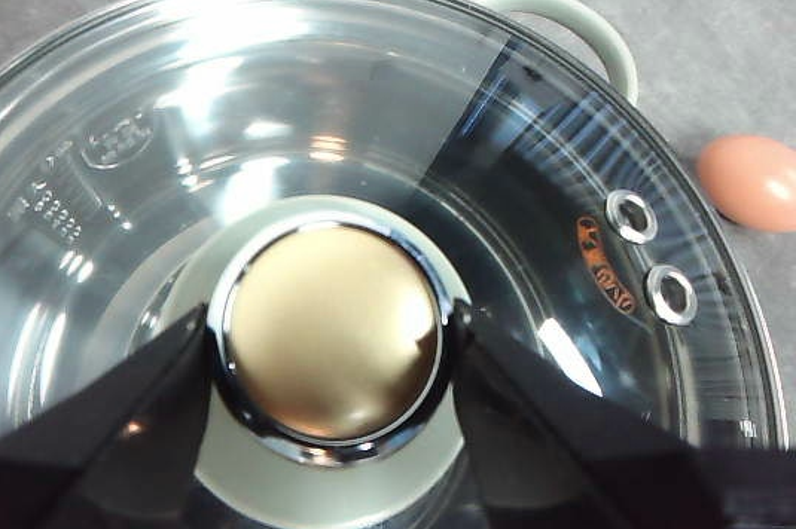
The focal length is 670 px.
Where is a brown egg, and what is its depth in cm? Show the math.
Position in the image: (747, 171)
Edge pixels: (746, 135), (746, 225)
Span in pixels = 225 - 135 = 90 px
Physical span ~ 4.4 cm
Depth = focal length * physical span / span in pixels = 670 * 4.4 / 90 = 32.8 cm
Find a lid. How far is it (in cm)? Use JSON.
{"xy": [30, 250], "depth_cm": 20.8}
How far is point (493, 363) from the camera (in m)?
0.102
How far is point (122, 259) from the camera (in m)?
0.235
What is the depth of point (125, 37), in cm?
20.6
